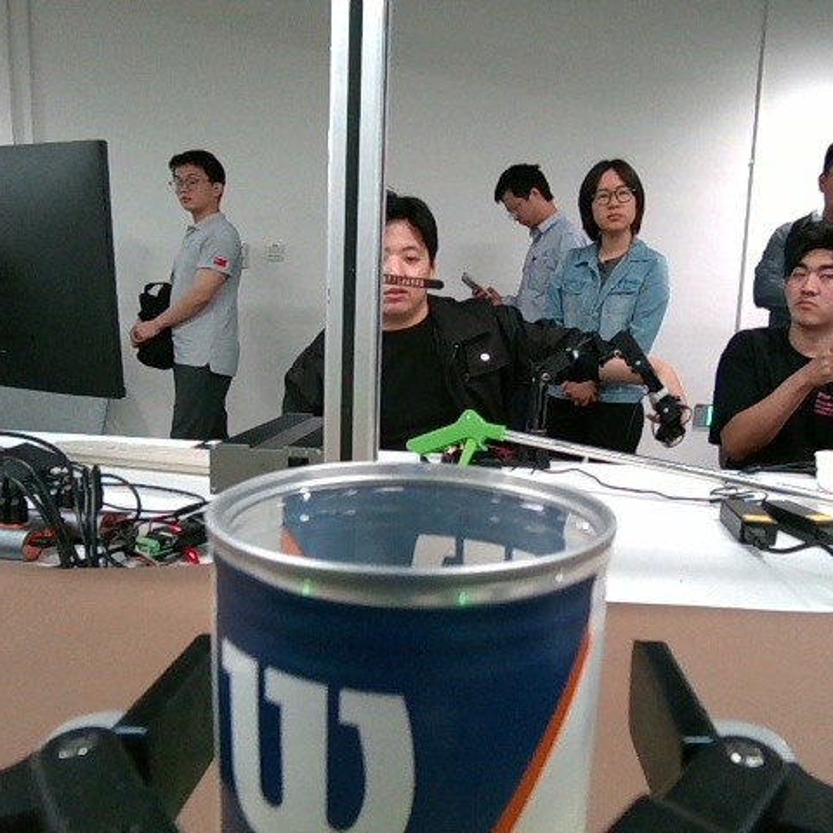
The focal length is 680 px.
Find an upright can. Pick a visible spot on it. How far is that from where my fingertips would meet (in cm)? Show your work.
Where the fingertips would meet: at (433, 677), depth ≈ 16.4 cm
Upright can: at (410, 660), depth ≈ 9.4 cm
Ahead = object depth - fingertip depth = 9.4 - 16.4 = -7.0 cm
Right of the fingertips ≈ 0.1 cm
Down from the fingertips ≈ -2.9 cm
Total distance = √(ahead² + right² + down²) = √((-7.0)² + 0.1² + (-2.9)²) = 7.6 cm
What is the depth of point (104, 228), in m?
0.80
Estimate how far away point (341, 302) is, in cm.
53.4
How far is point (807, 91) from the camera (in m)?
3.27
